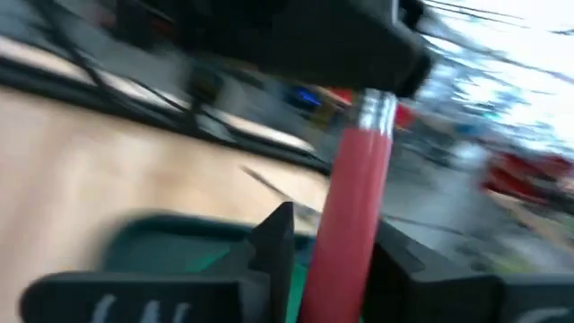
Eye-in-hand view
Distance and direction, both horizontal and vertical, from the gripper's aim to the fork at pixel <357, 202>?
0.5 centimeters right; 2.4 centimeters up

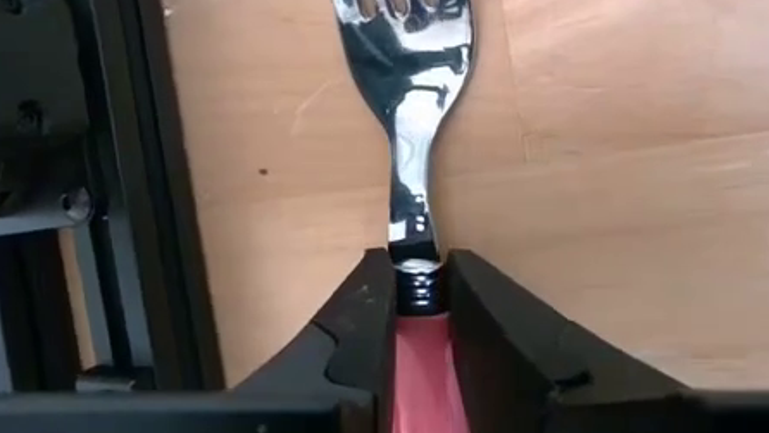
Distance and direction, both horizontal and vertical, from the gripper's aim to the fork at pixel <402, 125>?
0.3 centimeters left; 3.0 centimeters up

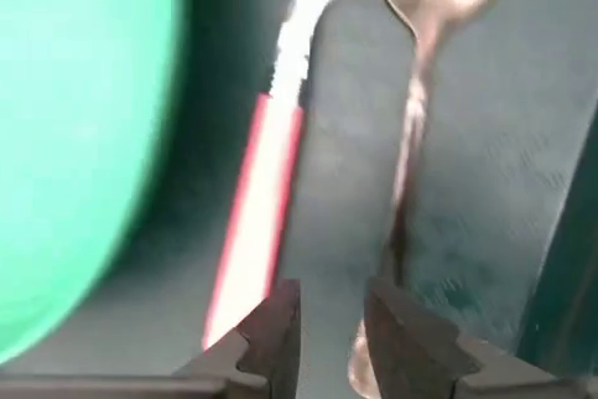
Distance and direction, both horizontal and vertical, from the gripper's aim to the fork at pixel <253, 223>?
2.2 centimeters left; 1.3 centimeters up

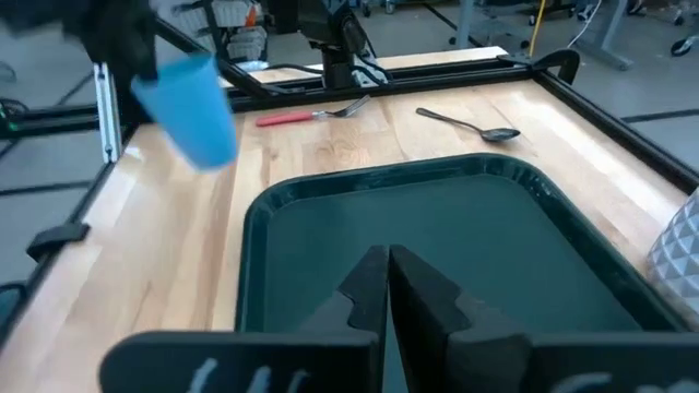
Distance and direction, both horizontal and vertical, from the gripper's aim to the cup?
15.5 centimeters left; 2.8 centimeters up

